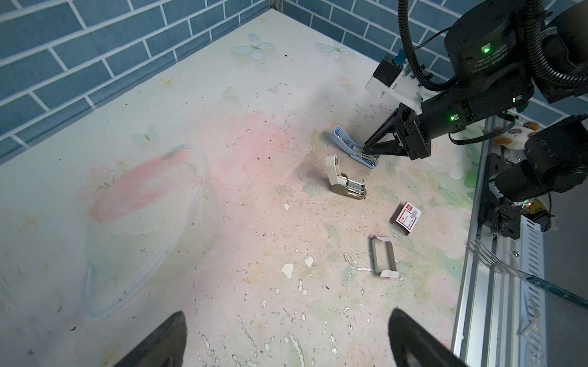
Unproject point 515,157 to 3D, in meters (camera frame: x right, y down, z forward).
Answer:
(0.530, -0.093, 0.477)

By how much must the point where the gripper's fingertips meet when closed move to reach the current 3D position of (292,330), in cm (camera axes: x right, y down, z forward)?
(1.0, 11.2, 18.2)

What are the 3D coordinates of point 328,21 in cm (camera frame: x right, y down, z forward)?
(13.6, -53.1, 65.5)

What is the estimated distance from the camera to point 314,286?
305mm

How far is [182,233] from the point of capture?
313 mm

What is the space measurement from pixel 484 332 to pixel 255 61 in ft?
2.218

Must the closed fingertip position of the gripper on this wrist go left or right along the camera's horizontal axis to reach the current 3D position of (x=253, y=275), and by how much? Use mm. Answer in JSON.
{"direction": "left", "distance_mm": 46}

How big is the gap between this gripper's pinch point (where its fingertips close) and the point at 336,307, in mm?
234

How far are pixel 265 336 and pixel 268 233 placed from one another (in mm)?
131

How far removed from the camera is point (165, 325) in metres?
0.261

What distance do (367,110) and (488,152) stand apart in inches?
11.77

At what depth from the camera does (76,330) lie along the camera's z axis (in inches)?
9.70

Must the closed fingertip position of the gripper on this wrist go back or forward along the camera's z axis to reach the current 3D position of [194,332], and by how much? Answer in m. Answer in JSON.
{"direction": "forward", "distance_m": 0.167}

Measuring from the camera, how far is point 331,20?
649 mm

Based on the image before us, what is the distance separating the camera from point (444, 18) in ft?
1.702

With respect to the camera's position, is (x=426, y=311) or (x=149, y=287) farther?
(x=426, y=311)

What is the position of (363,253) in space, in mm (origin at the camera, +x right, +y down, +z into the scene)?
(128, 81, 338)

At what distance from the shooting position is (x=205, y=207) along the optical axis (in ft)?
1.103

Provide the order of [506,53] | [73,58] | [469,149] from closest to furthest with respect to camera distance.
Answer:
[506,53] < [73,58] < [469,149]

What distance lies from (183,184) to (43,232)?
190 millimetres

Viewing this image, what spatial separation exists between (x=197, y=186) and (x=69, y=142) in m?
0.233

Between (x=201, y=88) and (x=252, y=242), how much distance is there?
35.0 centimetres

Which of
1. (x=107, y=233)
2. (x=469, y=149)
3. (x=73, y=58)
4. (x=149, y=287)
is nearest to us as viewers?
(x=149, y=287)

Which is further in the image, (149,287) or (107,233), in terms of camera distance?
(107,233)

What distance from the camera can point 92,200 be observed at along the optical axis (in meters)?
0.318

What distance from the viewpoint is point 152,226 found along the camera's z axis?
31.1 centimetres

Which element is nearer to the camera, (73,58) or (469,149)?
(73,58)
